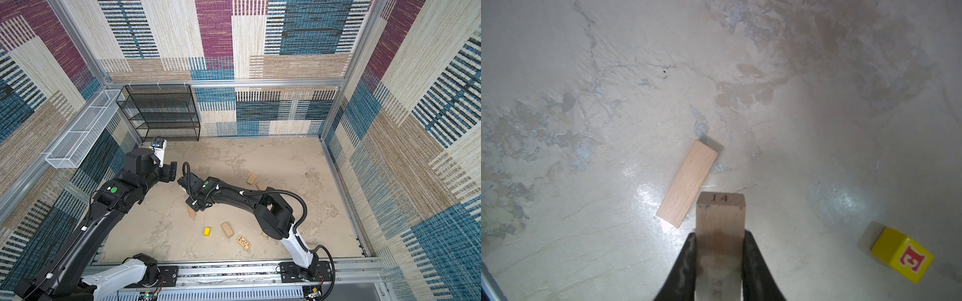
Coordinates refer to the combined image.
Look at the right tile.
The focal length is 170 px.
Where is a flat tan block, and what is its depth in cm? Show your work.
Location: (687, 184)
Endpoints: (666, 222), (707, 145)
Size in pixels = sqrt((707 - 666)^2 + (222 - 145)^2) = 87 px
Physical size ≈ 7.6 cm
Depth = focal length * physical size / size in pixels = 170 * 7.6 / 87 = 14.9 cm
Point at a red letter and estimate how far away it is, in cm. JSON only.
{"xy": [912, 253], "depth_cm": 14.6}
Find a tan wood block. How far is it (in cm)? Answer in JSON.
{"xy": [720, 213], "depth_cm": 8.1}
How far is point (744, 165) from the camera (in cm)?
17.1
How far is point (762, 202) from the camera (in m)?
0.169
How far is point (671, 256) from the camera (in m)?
0.170
